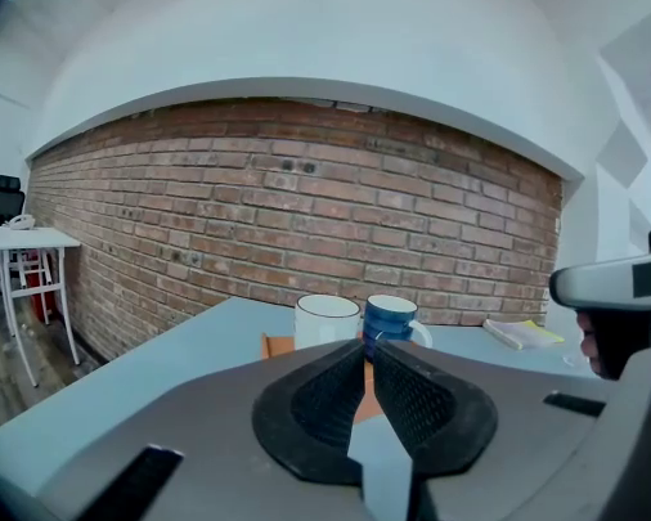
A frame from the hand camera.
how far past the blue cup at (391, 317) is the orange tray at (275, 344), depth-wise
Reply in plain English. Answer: The additional distance from the camera to the orange tray at (275, 344), beyond the blue cup at (391, 317), is 53 mm.
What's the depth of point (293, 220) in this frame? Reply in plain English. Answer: Measured from the camera, point (293, 220) is 589 mm away.
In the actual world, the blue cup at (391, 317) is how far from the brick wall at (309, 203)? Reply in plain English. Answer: The segment joining the blue cup at (391, 317) and the brick wall at (309, 203) has a length of 444 mm.
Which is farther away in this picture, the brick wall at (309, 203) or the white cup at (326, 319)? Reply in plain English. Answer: Given the brick wall at (309, 203) and the white cup at (326, 319), the farther one from the lens is the brick wall.
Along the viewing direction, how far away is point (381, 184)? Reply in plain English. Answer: By my estimate, point (381, 184) is 548 mm from the camera.
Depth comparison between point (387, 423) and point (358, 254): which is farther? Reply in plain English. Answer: Given point (387, 423) and point (358, 254), the farther one from the lens is point (358, 254).
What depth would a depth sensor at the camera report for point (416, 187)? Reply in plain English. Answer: In camera coordinates, point (416, 187) has a depth of 535 mm.
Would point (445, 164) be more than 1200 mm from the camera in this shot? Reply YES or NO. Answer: NO
